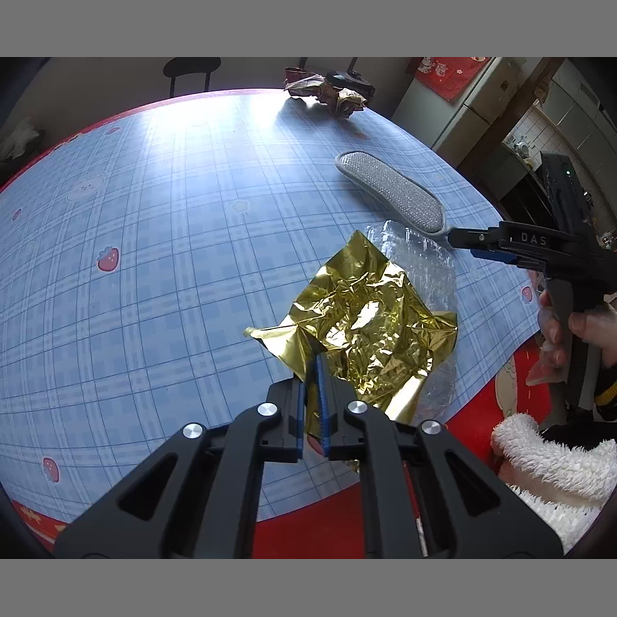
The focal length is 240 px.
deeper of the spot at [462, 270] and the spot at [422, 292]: spot at [462, 270]
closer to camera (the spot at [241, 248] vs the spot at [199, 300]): spot at [199, 300]
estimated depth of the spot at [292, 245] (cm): 20
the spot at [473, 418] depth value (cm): 18
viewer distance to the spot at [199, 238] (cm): 18
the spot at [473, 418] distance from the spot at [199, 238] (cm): 32
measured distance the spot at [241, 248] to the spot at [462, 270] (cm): 26
